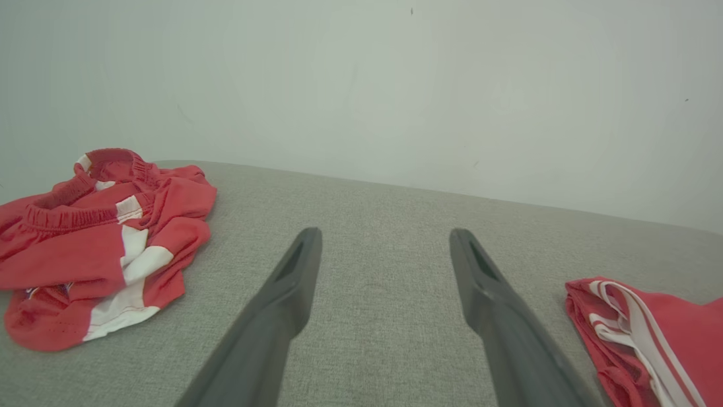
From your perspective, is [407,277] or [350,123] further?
[350,123]

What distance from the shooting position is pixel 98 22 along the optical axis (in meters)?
0.563

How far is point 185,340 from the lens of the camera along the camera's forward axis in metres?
0.207

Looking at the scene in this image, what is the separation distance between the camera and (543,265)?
317mm

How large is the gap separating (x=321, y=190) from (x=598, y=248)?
13.76 inches

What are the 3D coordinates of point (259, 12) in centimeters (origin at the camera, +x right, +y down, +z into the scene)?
(-16.7, -31.6, 55.3)

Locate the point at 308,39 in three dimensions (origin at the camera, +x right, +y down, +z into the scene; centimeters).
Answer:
(-9.0, -27.9, 56.6)

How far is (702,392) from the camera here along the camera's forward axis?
0.588ft

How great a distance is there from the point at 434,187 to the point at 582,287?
0.437 meters

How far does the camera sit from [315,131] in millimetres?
630

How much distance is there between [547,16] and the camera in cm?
53.5

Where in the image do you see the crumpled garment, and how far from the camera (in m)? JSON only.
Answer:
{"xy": [82, 241], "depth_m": 0.246}

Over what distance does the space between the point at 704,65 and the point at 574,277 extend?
58.8cm

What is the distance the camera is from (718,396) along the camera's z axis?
177 millimetres

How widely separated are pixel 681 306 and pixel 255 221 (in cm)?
39.9

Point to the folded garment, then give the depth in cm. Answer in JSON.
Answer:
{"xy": [685, 360], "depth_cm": 19.9}

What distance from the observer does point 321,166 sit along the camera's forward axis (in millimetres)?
659

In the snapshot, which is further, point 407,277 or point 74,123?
point 74,123

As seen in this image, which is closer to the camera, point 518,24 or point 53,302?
point 53,302
